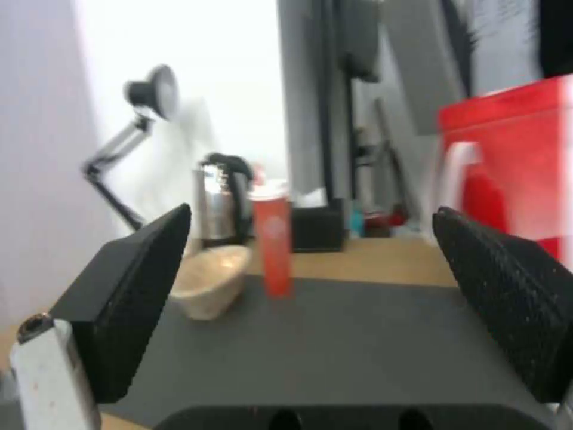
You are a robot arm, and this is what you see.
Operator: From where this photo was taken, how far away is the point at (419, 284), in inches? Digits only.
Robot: 24.5
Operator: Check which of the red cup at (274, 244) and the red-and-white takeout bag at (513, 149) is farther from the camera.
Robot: red cup
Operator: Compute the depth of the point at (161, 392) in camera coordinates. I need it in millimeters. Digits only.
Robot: 431
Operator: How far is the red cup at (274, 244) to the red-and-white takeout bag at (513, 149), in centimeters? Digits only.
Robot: 41.9
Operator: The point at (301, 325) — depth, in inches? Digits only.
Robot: 21.4
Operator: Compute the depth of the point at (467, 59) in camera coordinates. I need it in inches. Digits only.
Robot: 64.8
